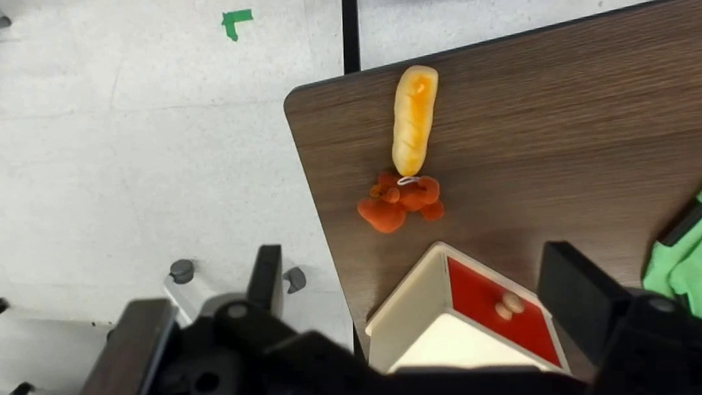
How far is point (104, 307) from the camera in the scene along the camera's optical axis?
5.724 feet

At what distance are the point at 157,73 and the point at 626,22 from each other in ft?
3.864

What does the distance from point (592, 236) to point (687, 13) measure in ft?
0.656

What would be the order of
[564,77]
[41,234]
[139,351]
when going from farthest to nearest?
[41,234]
[564,77]
[139,351]

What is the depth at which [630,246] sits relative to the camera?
18.26 inches

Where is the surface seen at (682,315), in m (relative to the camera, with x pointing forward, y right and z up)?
(0.116, 0.079, -0.028)

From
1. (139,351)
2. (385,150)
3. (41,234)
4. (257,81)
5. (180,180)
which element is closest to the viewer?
(139,351)

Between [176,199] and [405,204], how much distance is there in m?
1.159

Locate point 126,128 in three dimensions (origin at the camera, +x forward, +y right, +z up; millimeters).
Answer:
(1375, -655, 202)

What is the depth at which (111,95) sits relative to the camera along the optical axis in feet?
4.372

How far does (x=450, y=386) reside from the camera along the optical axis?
0.091 m

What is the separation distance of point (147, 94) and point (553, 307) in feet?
4.449

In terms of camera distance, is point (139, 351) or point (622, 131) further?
point (622, 131)

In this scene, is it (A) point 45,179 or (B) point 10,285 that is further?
(B) point 10,285

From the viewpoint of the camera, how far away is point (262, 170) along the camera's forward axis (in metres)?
1.361

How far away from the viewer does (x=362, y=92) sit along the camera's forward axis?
439mm

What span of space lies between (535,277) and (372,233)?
0.568 ft

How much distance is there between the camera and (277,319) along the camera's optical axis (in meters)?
0.109

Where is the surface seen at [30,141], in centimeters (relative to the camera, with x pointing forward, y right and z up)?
(145.0, -99.2, 17.3)

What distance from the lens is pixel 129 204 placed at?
1502mm

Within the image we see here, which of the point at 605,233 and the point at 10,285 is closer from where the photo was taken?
the point at 605,233

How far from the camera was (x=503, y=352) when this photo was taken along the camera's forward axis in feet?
1.420

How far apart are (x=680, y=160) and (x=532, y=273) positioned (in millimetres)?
164
